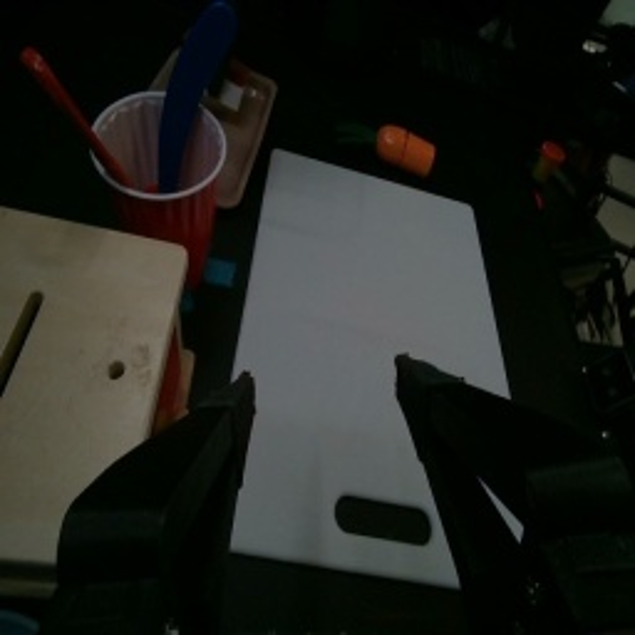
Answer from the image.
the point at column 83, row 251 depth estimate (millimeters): 234
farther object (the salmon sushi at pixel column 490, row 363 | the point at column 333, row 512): not visible
